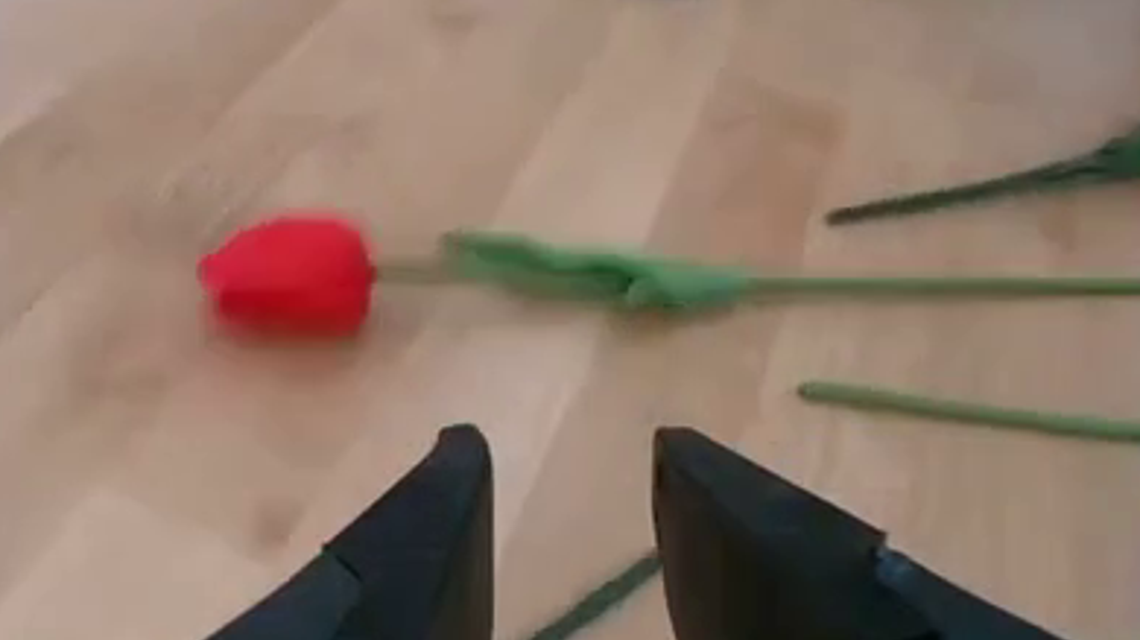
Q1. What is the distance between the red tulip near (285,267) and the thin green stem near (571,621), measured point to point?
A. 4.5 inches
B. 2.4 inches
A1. A

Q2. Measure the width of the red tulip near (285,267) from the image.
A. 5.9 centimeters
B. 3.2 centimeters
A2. B

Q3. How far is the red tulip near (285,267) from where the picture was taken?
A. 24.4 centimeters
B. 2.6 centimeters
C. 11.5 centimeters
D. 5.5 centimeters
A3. A

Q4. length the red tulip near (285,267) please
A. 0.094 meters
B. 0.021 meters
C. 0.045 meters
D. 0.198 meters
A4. C

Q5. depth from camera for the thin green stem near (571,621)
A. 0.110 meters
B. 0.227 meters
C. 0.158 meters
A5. B

